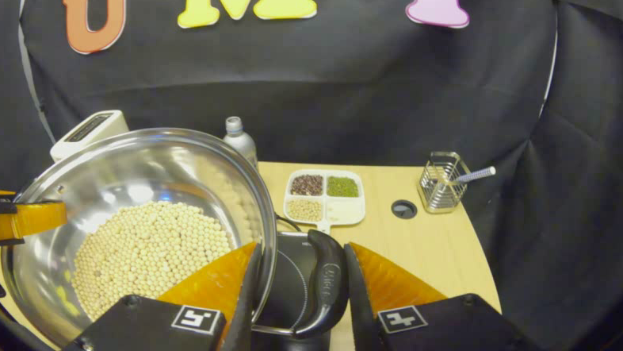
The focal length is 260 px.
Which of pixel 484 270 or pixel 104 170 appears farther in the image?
pixel 484 270

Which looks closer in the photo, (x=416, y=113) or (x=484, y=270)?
(x=484, y=270)

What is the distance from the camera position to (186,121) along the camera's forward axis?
664mm

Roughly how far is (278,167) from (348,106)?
0.252m

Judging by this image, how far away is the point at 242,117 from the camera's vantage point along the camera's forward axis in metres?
0.657

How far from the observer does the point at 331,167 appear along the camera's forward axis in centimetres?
60.7

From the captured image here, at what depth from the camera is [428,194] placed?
0.473 meters

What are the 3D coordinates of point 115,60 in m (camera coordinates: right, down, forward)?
(-0.579, -0.364, 0.505)

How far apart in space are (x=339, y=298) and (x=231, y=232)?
13.1 cm

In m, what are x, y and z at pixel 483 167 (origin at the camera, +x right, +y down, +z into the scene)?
(0.571, -0.013, 0.705)

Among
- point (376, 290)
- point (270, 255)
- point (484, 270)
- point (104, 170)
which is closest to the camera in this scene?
point (376, 290)

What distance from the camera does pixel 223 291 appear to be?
0.090 meters

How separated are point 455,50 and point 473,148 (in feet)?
1.120

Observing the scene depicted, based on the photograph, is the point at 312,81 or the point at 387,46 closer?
the point at 387,46

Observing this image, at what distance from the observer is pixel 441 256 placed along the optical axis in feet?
1.290

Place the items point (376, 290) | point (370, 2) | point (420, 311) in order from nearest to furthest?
point (420, 311)
point (376, 290)
point (370, 2)

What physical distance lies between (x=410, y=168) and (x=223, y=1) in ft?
2.188

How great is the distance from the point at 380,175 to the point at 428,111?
0.249 meters

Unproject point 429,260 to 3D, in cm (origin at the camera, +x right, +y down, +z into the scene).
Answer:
(20.5, 17.4, 38.9)

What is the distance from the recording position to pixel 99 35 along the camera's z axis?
0.431m

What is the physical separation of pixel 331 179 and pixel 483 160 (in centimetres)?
53.2

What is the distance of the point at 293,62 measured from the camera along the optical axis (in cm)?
55.5

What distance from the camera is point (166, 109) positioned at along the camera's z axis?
0.634 metres
